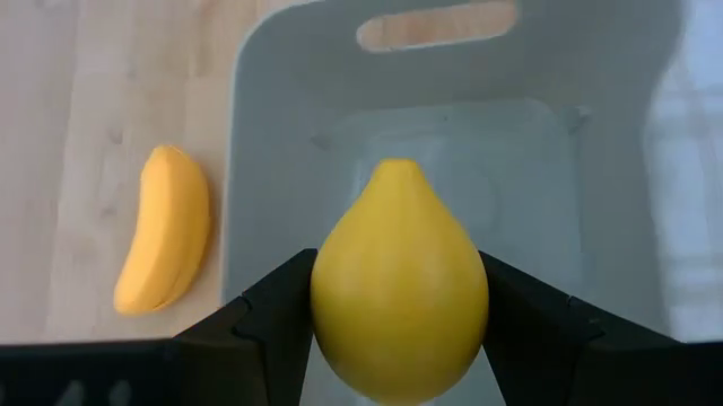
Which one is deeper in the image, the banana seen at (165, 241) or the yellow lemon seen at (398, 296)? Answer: the banana
